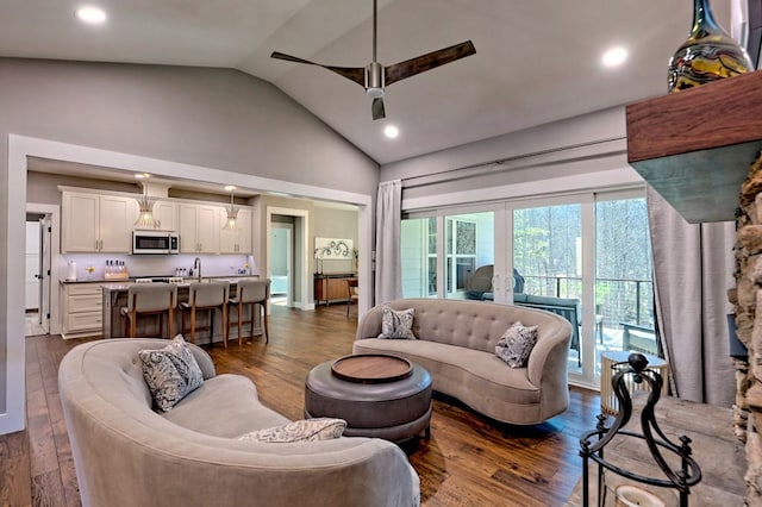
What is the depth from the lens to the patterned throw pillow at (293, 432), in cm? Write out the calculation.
Edge pixels: (239, 436), (344, 430)
Actual size parallel to the image plane ≈ 36.1 cm
Size in the image = √((344 − 239)² + (436 − 430)²) = 105 px
Focal length ≈ 360 px
Distance from the camera = focal length × actual size / size in the image = 360 × 36.1 / 105 = 123.8 cm
